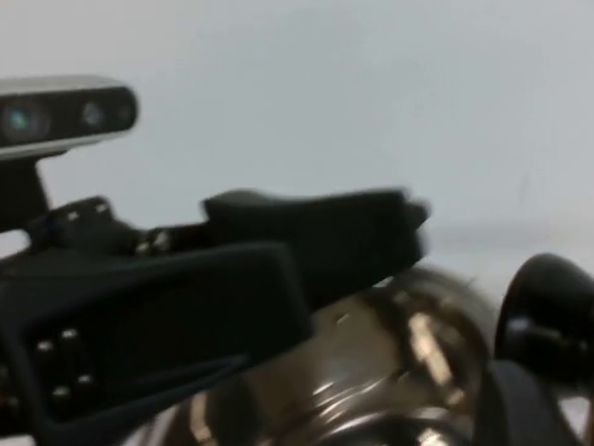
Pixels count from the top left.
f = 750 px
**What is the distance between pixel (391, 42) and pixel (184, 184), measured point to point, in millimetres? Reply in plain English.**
My estimate is 353 mm.

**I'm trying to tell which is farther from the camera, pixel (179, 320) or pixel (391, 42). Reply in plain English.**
That would be pixel (391, 42).

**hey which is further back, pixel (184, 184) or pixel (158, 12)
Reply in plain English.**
I'd go with pixel (184, 184).

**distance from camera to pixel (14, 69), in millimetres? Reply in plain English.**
Close to 714 mm.

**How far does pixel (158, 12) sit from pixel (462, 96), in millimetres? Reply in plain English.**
Roughly 283 mm.

